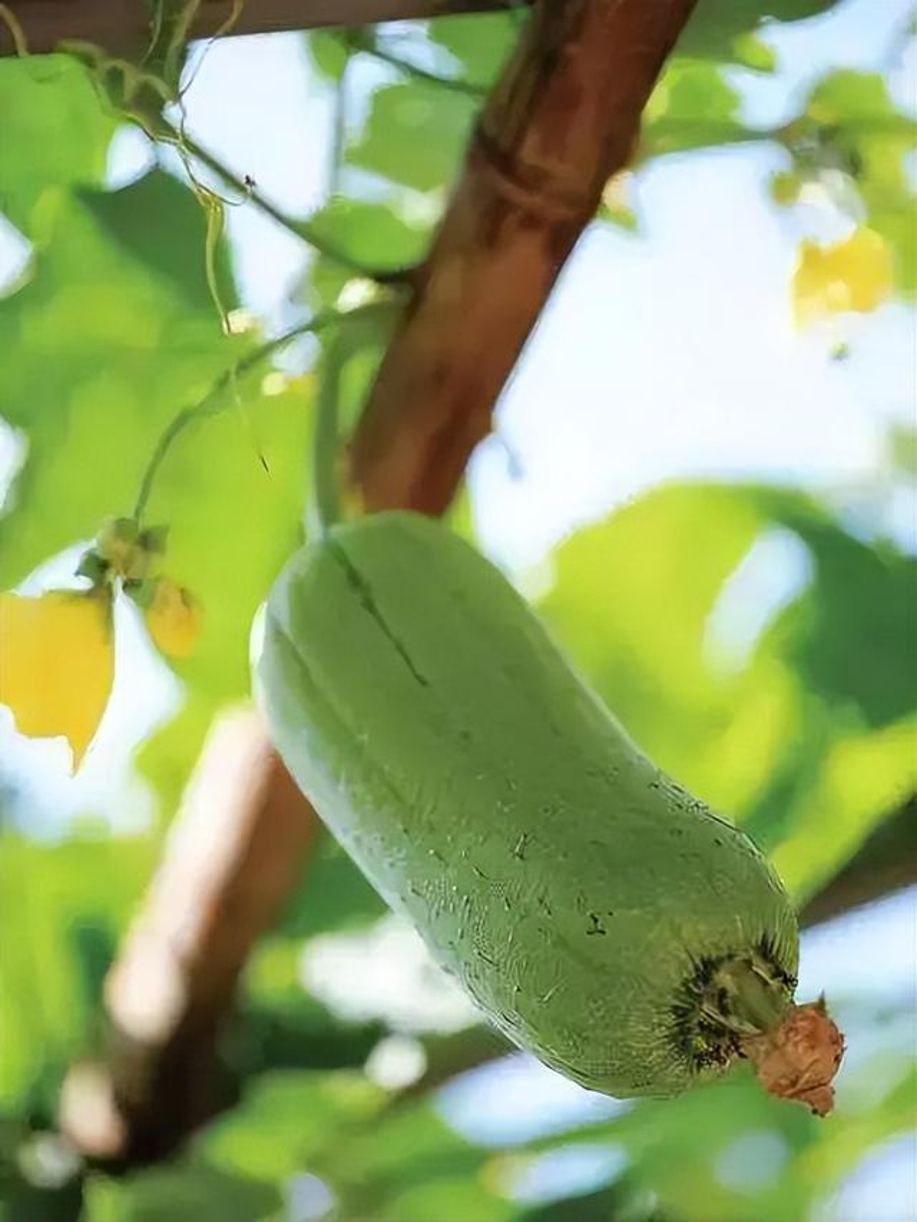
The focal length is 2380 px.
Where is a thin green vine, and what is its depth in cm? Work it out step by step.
Pixel: (228, 383)
Edges: (131, 515), (389, 300)
Span in pixels = sqrt((389 - 131)^2 + (515 - 300)^2) = 336 px
Physical span ≈ 10.3 cm
Depth = focal length * physical span / span in pixels = 2380 * 10.3 / 336 = 73.0 cm
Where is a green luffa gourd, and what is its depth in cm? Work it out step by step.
Pixel: (517, 814)
Edges: (294, 556), (810, 1102)
Span in pixels = sqrt((810 - 294)^2 + (1102 - 556)^2) = 751 px
Physical span ≈ 19.6 cm
Depth = focal length * physical span / span in pixels = 2380 * 19.6 / 751 = 62.1 cm
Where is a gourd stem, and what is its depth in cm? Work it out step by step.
Pixel: (325, 444)
Edges: (320, 533), (335, 333)
Span in pixels = sqrt((335 - 320)^2 + (533 - 333)^2) = 201 px
Physical span ≈ 6.1 cm
Depth = focal length * physical span / span in pixels = 2380 * 6.1 / 201 = 72.2 cm
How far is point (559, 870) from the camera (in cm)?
60.1
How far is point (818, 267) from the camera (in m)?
0.83
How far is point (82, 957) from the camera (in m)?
0.88
